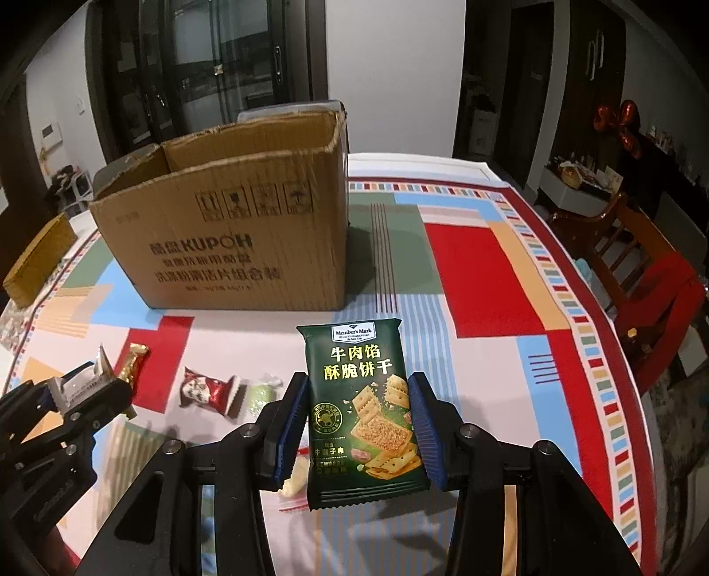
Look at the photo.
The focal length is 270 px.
How far is the spot at (364, 483) from me, looking through this camera?
0.094 m

Order the spot at (240, 167) and the spot at (582, 403) by distance to the camera: which is closest?
The spot at (240, 167)

Estimate how far from the lens the spot at (194, 319) is.
0.243 m

Compare the depth of the spot at (216, 335) and the spot at (446, 163); which is closer to the camera?
The spot at (216, 335)

Is the spot at (503, 99) less than 1 m out from the lens? (yes/no)
No

